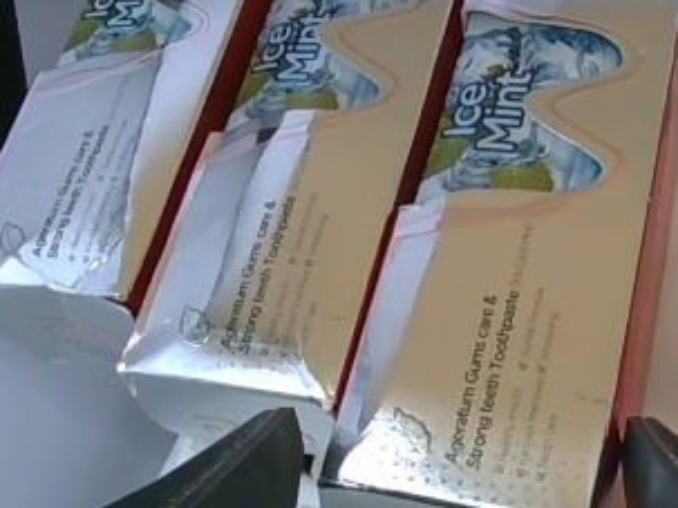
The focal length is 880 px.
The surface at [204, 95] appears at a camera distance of 19.9 centimeters.
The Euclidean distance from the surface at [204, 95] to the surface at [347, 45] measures 3.3 centimeters.
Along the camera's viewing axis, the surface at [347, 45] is 19.2 centimeters out.
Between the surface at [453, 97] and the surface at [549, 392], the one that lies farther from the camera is the surface at [453, 97].
